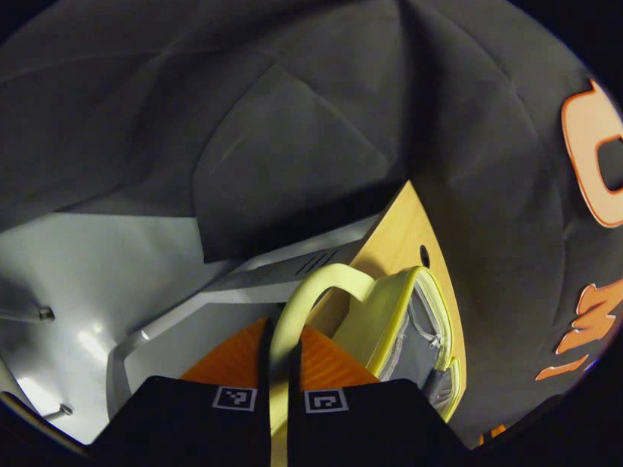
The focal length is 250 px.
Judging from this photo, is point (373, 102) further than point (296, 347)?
Yes

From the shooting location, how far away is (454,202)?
1.571ft

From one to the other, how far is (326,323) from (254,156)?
1.577ft

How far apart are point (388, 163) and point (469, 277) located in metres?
0.397

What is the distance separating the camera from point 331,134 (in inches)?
19.72

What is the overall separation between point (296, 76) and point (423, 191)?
401 millimetres

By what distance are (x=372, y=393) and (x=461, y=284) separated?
2.091 ft

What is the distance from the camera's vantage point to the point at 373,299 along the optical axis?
16.4 centimetres

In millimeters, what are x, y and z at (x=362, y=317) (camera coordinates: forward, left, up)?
(155, -36, -65)

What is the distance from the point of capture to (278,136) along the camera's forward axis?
0.497 metres

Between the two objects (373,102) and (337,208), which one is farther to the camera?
(337,208)

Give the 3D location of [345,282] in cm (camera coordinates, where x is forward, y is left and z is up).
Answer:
(15.6, -2.3, -3.6)

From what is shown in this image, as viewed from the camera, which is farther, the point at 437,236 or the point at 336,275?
the point at 437,236

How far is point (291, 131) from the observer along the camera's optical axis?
49.1 centimetres

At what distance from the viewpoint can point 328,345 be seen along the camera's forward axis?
109 millimetres

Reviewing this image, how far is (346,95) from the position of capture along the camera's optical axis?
1.405 feet

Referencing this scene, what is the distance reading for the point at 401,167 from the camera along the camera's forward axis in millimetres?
530

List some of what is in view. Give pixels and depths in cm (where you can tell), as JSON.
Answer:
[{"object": "grey-white panel", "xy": [77, 304]}, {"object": "wooden bench", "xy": [400, 239]}, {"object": "suitcase", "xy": [414, 331], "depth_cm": 27.6}]
